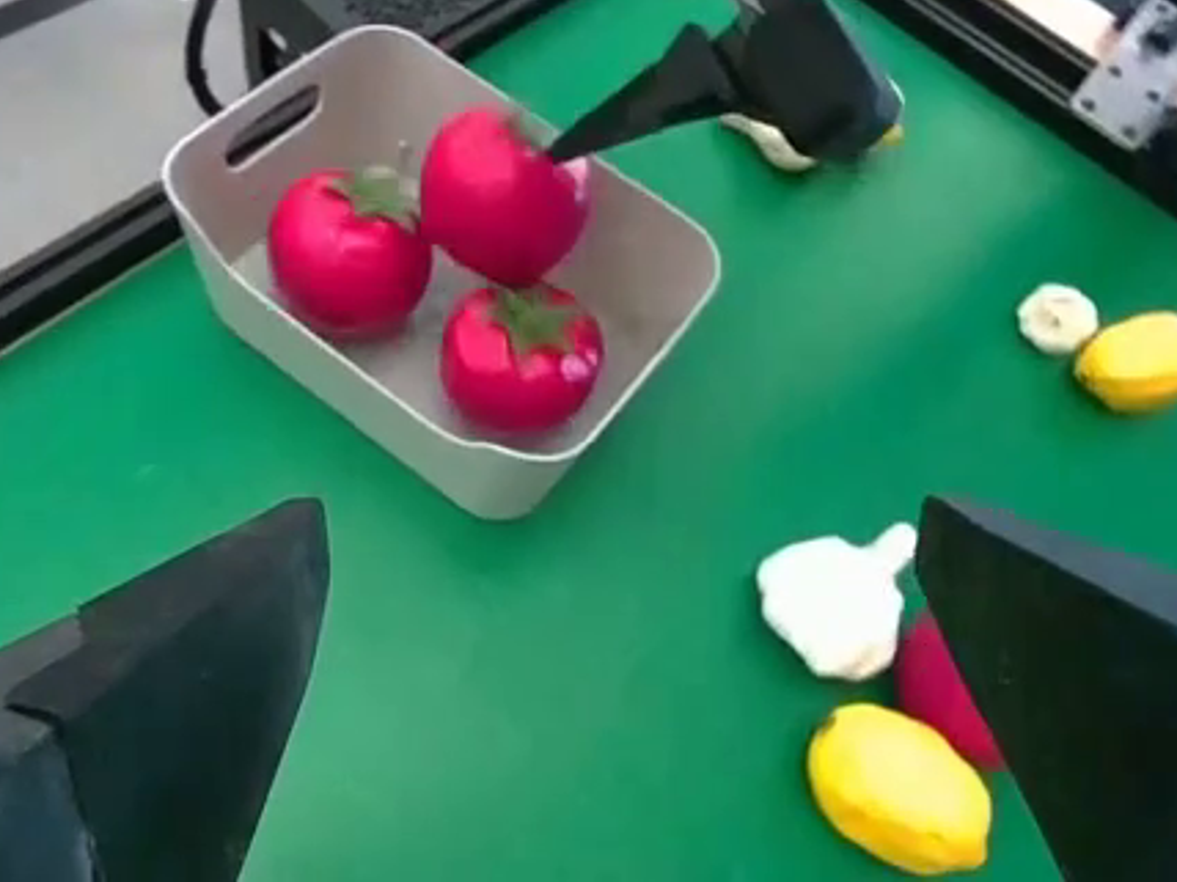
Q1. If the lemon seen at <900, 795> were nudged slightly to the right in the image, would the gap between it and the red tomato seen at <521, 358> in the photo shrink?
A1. No.

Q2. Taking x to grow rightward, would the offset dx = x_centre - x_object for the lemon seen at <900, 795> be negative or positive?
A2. Negative.

